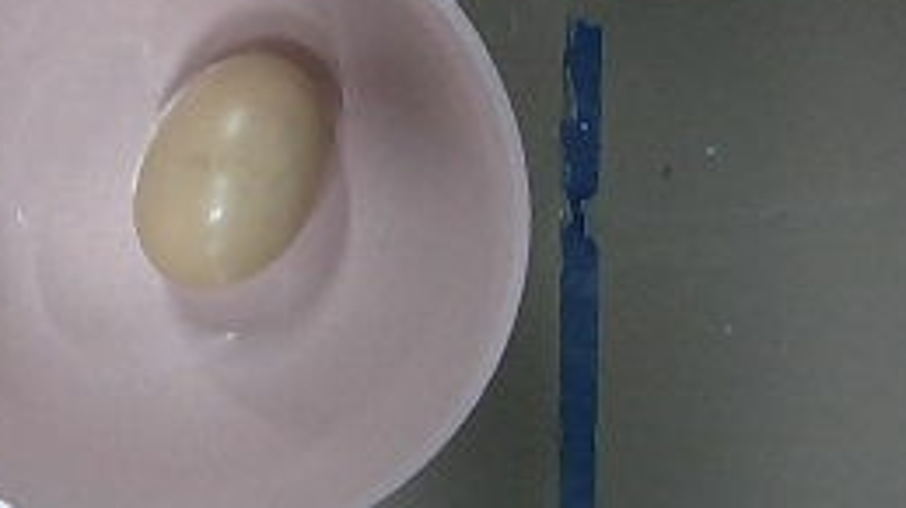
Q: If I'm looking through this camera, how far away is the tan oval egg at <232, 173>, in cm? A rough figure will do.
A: about 38 centimetres
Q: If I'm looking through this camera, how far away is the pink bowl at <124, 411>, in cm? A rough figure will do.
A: about 39 centimetres
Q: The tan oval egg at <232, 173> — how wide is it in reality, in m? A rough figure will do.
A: about 0.04 metres
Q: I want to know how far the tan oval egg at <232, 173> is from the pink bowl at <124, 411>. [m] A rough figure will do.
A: about 0.06 metres
